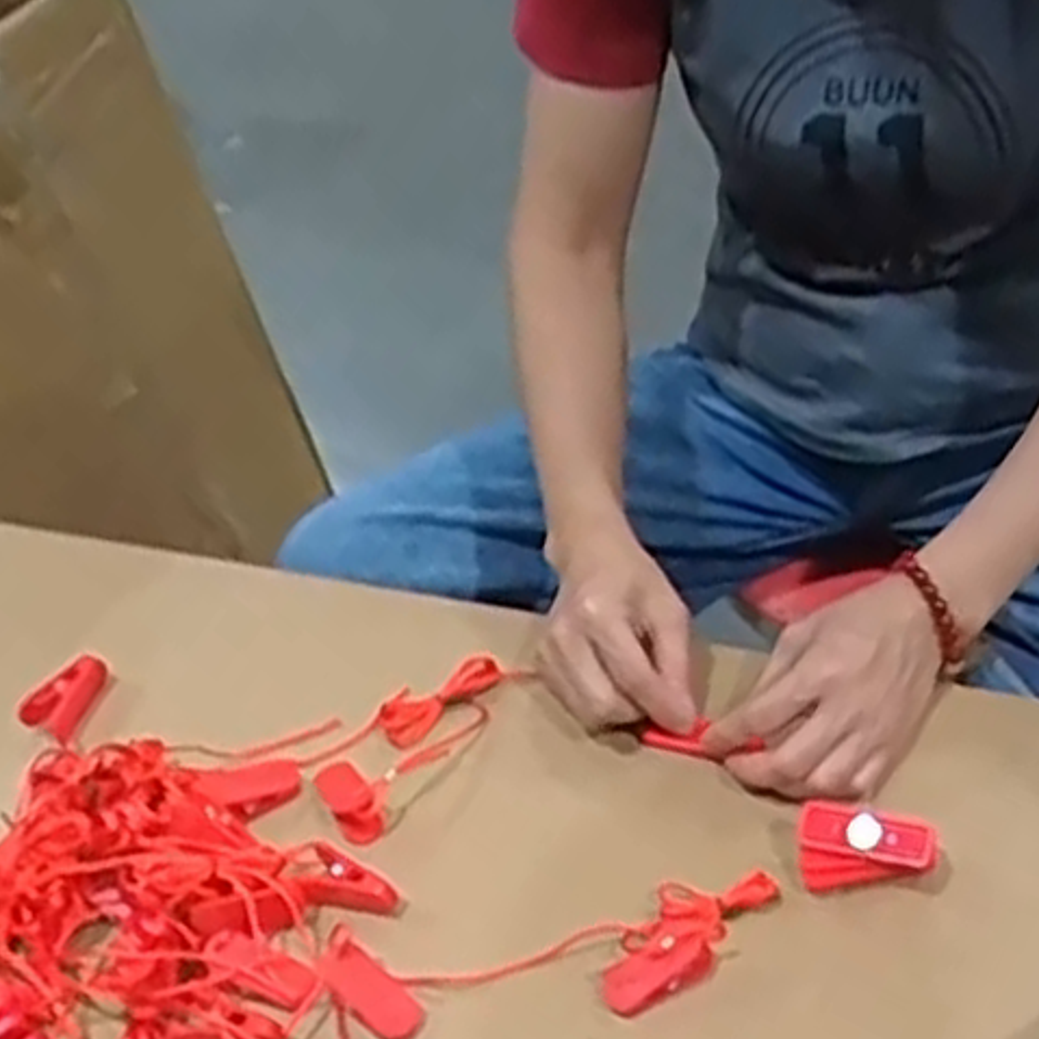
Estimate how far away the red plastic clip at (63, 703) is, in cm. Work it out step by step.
Edges: (92, 653), (40, 731)
Real size ~ 4.9 cm
Size in pixels = sqrt((92 - 40)**2 + (731 - 653)**2) = 94 px
Focal length ~ 1410 px
Distance from the camera = focal length * real size / size in pixels = 1410 * 4.9 / 94 = 73.5 cm
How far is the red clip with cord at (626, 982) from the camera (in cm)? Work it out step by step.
Edges: (421, 988), (758, 869)
Real size ~ 15.3 cm
Size in pixels = sqrt((758 - 421)**2 + (988 - 869)**2) = 357 px
Distance from the camera = focal length * real size / size in pixels = 1410 * 15.3 / 357 = 60.4 cm
